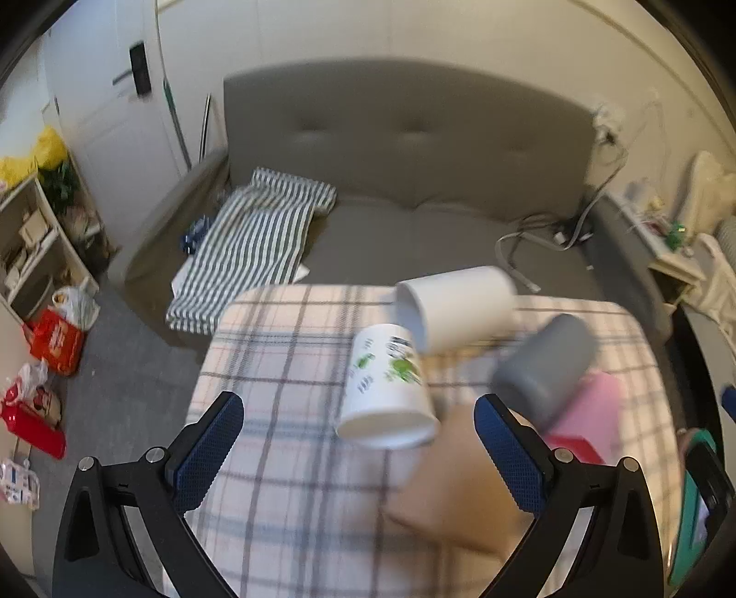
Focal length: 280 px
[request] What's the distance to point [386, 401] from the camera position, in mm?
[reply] ~169 mm
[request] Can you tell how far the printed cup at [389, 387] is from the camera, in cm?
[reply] ~17.8 cm
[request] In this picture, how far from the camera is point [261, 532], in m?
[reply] ~0.166 m
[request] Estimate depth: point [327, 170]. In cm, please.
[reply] ~76.8 cm
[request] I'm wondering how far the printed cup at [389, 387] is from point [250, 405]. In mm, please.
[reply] ~137 mm
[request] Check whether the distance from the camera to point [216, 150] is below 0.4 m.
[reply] nope
